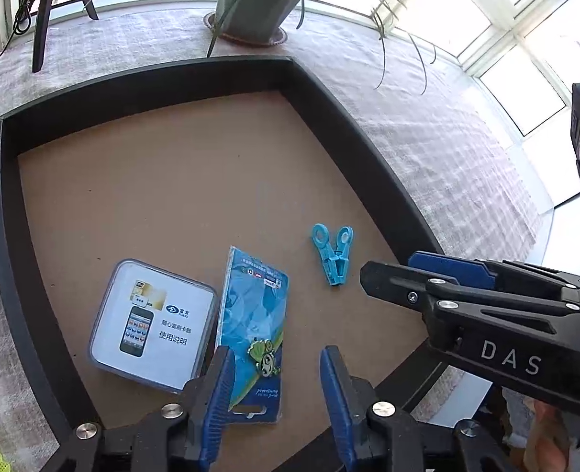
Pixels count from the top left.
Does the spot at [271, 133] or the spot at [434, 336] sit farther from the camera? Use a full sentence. Between the spot at [271, 133] and the spot at [434, 336], the more distant from the lens is the spot at [271, 133].
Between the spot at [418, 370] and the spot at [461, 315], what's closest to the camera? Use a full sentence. The nearer to the camera, of the spot at [418, 370] and the spot at [461, 315], is the spot at [461, 315].
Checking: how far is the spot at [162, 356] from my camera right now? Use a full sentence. The depth of the spot at [162, 356] is 5.7 in.
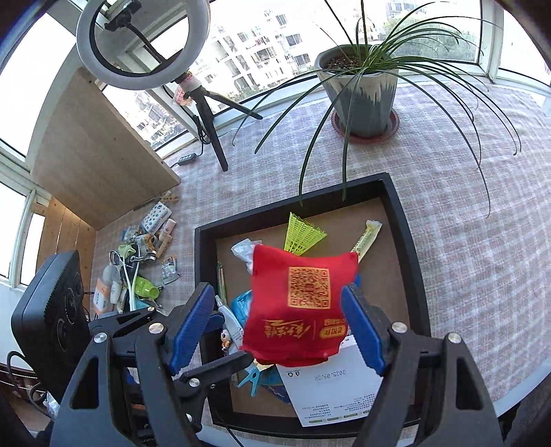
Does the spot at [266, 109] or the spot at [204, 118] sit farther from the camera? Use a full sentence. Between the spot at [266, 109] and the spot at [204, 118], the more distant from the lens is the spot at [266, 109].
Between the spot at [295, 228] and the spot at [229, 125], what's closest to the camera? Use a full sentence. The nearer to the camera, of the spot at [295, 228] and the spot at [229, 125], is the spot at [295, 228].
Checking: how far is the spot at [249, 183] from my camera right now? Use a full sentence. The depth of the spot at [249, 183] is 15.8 in.
